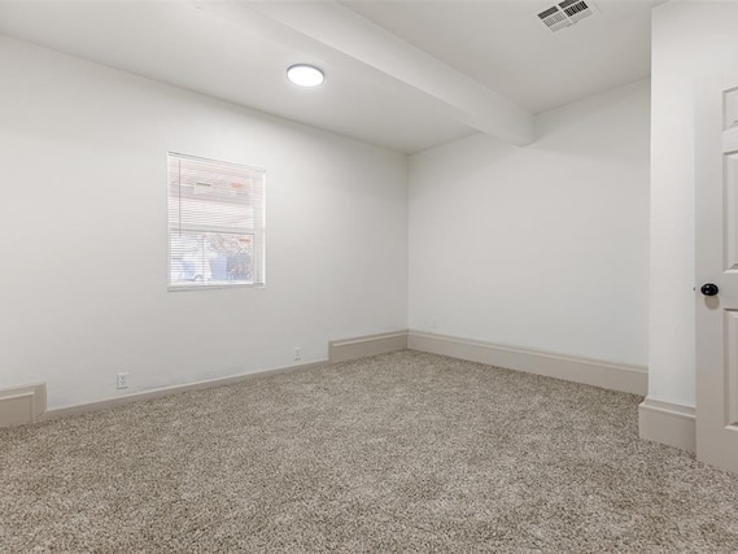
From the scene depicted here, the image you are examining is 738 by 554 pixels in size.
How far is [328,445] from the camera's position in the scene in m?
2.40

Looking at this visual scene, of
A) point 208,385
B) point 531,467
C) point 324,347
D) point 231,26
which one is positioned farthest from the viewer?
point 324,347

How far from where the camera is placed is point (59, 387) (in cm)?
301

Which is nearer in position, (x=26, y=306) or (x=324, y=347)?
(x=26, y=306)

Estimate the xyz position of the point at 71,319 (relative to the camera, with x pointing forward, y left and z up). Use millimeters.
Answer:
(3057, 2293, -331)

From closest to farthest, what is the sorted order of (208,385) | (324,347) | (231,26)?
(231,26)
(208,385)
(324,347)

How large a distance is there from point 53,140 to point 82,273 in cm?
101

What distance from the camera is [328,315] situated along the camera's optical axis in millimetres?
4601

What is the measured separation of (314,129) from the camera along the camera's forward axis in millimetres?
4470

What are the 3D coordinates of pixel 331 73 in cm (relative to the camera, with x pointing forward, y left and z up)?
(322, 31, 171)

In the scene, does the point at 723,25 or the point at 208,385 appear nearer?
the point at 723,25

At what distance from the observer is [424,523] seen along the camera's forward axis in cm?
162

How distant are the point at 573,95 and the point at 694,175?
6.18ft

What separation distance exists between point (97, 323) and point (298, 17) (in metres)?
2.74

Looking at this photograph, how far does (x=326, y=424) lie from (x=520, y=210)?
3072 millimetres

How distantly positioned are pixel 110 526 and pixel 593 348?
385cm

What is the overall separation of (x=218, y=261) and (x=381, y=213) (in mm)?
2236

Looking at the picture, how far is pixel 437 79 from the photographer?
3087mm

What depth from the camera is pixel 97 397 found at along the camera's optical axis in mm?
3147

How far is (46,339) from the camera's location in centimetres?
296

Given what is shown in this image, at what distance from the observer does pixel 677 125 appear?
90.3 inches

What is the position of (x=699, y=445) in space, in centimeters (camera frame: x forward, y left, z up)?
(209, -187, -95)
